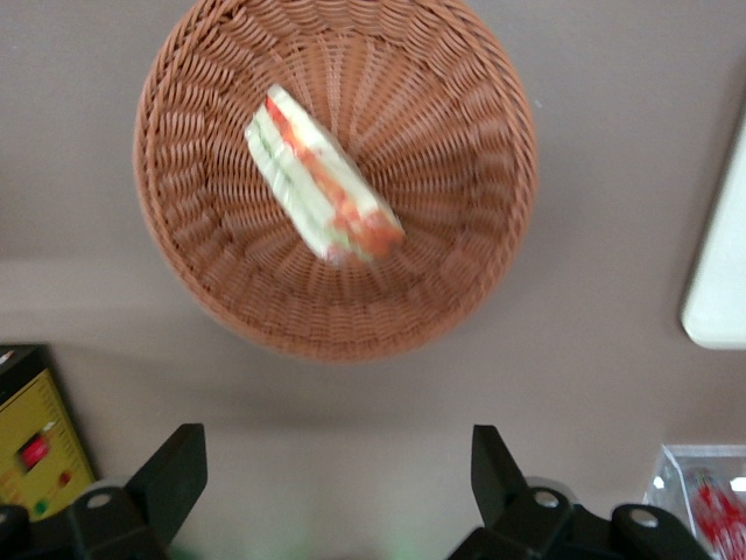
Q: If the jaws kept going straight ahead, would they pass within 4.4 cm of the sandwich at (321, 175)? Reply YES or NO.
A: NO
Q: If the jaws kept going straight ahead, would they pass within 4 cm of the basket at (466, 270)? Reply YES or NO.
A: NO
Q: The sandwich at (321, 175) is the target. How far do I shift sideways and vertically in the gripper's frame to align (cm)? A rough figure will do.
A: left: 2 cm / up: 10 cm
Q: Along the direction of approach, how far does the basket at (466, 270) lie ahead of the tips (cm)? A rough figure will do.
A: 21 cm
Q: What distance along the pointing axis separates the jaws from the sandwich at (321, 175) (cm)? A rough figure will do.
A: 13 cm
